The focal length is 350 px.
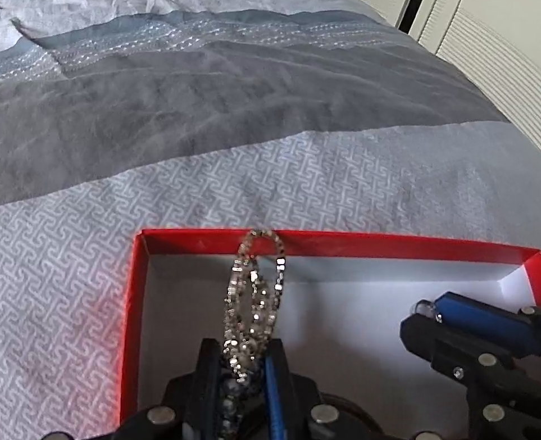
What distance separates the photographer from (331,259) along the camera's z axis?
135 millimetres

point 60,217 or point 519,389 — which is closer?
point 519,389

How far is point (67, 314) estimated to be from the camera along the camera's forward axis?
0.380 feet

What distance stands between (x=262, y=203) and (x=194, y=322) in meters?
0.070

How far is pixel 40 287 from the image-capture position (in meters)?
0.119

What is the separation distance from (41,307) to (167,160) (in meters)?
0.097

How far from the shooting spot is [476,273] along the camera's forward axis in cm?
16.2

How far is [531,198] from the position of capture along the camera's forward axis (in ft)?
0.826

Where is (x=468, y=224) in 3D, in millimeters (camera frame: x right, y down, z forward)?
(129, 0, 199)

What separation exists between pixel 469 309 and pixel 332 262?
0.070 metres

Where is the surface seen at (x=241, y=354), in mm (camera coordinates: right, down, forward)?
(-9, 44, 106)

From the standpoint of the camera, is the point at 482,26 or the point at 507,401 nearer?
the point at 507,401

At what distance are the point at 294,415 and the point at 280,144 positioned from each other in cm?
15.3

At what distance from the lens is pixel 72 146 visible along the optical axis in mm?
170

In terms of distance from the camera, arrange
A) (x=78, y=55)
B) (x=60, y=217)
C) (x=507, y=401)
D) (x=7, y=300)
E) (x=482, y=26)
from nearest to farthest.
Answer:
(x=507, y=401) → (x=7, y=300) → (x=60, y=217) → (x=78, y=55) → (x=482, y=26)

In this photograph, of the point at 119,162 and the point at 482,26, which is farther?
the point at 482,26

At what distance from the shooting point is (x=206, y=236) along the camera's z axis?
0.112 metres

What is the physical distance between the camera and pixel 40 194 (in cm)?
14.6

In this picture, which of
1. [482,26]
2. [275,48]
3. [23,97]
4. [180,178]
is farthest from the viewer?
[482,26]

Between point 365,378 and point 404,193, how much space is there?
0.115 m

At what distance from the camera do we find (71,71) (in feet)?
0.731

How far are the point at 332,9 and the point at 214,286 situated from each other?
1.564ft

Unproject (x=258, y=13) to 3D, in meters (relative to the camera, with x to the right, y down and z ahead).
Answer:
(-0.010, -0.256, 0.373)
